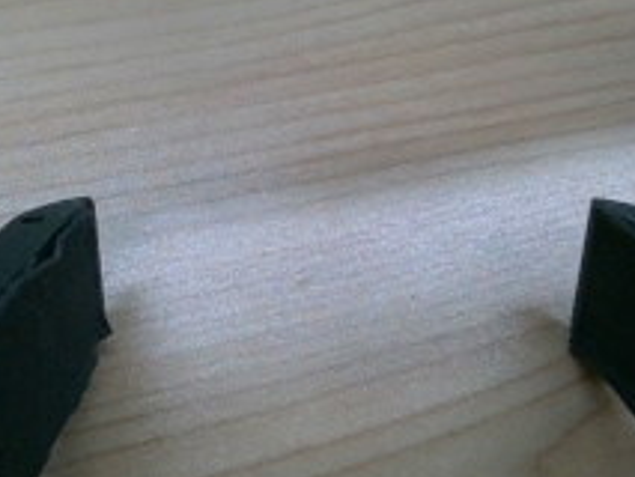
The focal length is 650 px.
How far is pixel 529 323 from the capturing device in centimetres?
10.9

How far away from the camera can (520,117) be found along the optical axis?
0.127 meters

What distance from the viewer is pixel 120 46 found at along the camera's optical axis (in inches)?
5.08

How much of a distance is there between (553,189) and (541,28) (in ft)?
0.130

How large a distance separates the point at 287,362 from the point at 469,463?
0.031 meters

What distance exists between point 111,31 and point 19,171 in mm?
37

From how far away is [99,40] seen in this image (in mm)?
129

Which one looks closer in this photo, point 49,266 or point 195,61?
point 49,266

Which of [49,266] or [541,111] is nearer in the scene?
[49,266]

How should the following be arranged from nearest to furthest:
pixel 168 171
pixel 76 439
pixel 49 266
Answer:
pixel 49 266 < pixel 76 439 < pixel 168 171

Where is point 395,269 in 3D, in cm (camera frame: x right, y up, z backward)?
(1.3, -0.5, -11.1)

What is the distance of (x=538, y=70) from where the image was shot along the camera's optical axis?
13.2cm

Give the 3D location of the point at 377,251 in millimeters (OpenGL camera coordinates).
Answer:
(10, -2, -113)

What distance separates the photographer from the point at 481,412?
0.102m

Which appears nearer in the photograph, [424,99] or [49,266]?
[49,266]

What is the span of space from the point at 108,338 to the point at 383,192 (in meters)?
0.054

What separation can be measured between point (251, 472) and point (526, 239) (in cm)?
6.0

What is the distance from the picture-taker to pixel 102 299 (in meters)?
0.101

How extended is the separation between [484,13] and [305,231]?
2.55 inches

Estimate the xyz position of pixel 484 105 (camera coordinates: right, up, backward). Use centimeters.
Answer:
(3.2, 2.6, -12.7)

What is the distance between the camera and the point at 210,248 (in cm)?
11.1

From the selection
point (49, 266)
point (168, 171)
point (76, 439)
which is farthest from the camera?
point (168, 171)

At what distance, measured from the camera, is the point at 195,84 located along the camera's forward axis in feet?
0.412
